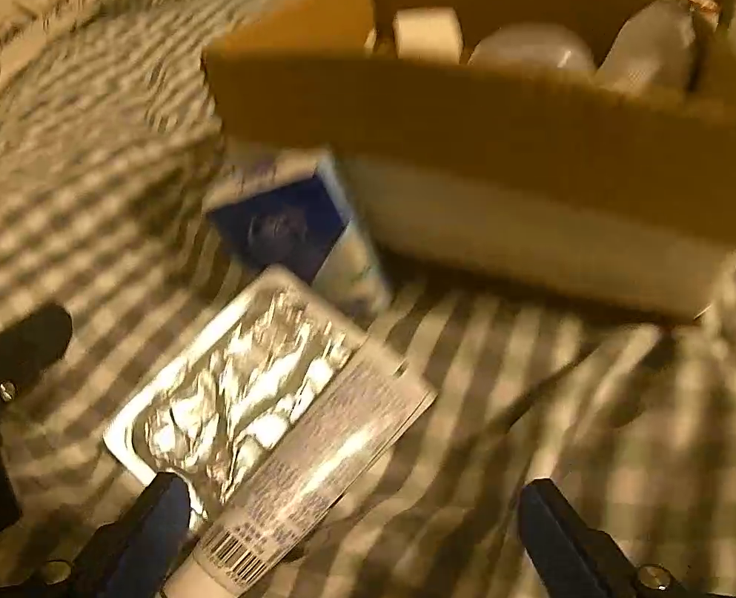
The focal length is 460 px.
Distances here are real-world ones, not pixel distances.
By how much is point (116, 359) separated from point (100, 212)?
92 mm

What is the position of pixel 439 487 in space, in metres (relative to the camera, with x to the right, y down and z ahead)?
(0.025, 0.063, 0.145)

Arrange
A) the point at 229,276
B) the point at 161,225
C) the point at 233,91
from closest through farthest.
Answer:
1. the point at 233,91
2. the point at 229,276
3. the point at 161,225

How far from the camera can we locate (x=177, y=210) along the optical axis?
0.816 feet

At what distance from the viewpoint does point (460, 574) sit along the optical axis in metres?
0.111

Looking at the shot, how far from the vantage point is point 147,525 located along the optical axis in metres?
0.080

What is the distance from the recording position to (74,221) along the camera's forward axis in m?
0.203

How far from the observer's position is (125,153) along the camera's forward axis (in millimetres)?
240

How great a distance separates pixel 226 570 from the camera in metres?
0.116

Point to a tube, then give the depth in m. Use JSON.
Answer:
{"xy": [312, 472], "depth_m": 0.138}

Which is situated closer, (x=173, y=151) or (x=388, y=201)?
(x=388, y=201)

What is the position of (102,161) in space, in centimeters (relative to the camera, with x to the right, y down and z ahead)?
(-15.4, -8.6, 22.8)

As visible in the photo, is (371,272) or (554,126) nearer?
(554,126)

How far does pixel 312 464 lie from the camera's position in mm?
139

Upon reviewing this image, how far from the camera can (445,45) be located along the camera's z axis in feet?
0.664

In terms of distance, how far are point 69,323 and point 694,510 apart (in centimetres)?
19.1

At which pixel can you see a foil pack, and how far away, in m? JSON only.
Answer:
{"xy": [236, 390], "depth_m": 0.153}

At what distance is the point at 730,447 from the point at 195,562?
0.546ft

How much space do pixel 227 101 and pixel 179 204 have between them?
10.8 cm
